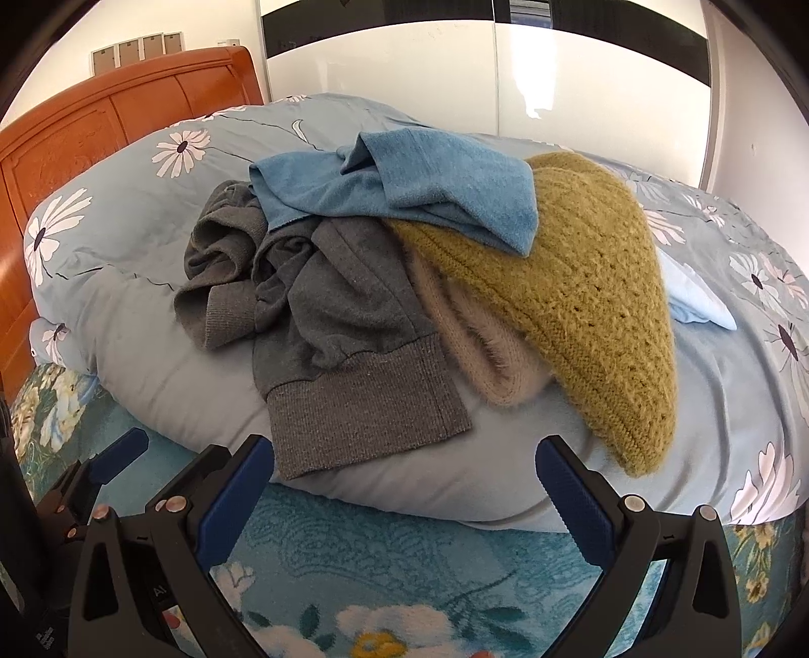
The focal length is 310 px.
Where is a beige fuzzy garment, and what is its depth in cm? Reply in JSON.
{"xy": [481, 333], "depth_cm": 14.0}
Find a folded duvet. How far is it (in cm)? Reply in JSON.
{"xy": [151, 243], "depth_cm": 36.9}
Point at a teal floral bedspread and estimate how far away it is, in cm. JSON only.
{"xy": [404, 557], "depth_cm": 15.4}
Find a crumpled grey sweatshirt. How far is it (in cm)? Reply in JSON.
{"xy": [344, 324], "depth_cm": 16.1}
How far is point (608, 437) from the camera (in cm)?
11.0
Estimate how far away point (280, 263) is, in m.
0.196
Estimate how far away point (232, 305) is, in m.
0.194
